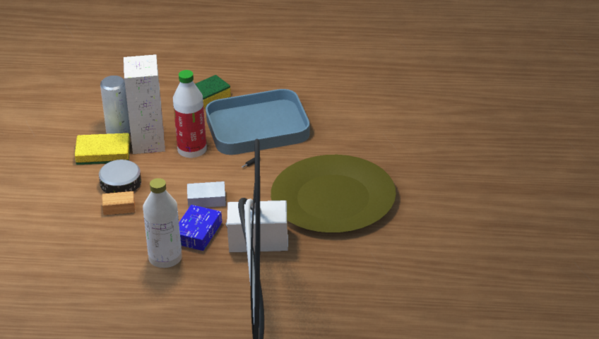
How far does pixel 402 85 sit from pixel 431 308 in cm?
73.0

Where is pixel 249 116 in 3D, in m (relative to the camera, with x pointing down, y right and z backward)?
(-0.114, -0.108, -3.424)

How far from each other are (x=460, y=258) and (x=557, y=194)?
0.938 ft

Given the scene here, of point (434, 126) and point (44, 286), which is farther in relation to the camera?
point (434, 126)

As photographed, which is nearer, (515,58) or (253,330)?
(253,330)

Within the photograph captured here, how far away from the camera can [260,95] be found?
11.323 feet

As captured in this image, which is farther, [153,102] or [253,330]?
[153,102]

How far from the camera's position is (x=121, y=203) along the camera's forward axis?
316.0cm

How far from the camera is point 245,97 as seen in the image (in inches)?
135.62

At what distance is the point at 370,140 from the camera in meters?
3.351

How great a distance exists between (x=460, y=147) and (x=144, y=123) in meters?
0.664

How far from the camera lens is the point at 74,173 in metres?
3.286

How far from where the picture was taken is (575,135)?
334.5 centimetres

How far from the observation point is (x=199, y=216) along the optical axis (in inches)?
122.70

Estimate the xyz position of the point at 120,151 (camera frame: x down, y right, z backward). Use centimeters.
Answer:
(-3.8, -37.4, -329.7)

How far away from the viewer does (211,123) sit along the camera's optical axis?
336.2cm

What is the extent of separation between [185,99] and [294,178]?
0.277 m
